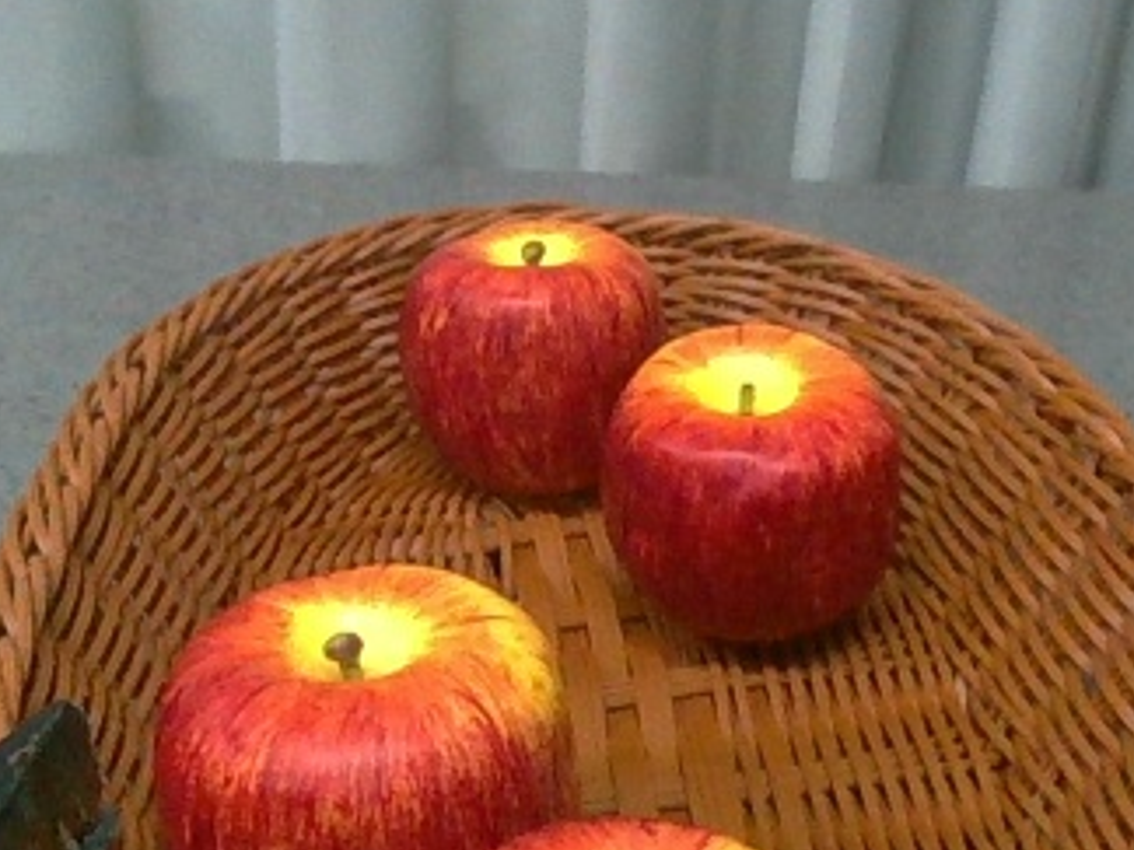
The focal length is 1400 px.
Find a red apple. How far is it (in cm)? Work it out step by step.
Location: (526, 316)
Edge pixels: (532, 222), (532, 494)
Apparent size = 494 - 222 = 272 px
Physical size: about 7.3 cm
Depth = focal length * physical size / apparent size = 1400 * 7.3 / 272 = 37.6 cm
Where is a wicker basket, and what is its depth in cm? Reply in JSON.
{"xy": [1009, 771], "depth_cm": 29.3}
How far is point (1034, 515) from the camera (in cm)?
32.2
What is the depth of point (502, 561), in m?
0.361
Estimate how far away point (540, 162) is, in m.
0.691
